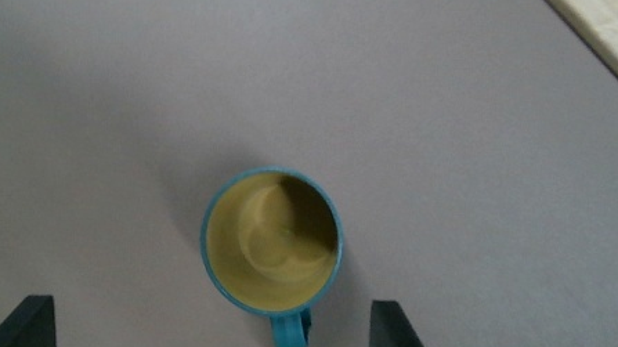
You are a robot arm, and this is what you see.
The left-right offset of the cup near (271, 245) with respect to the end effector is 28 mm right.
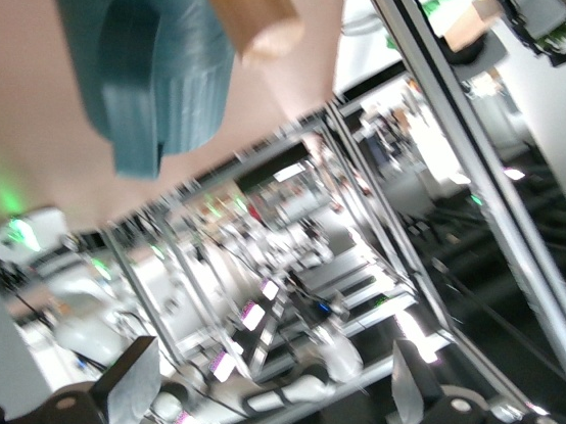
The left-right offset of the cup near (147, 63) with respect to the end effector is 47 mm left.
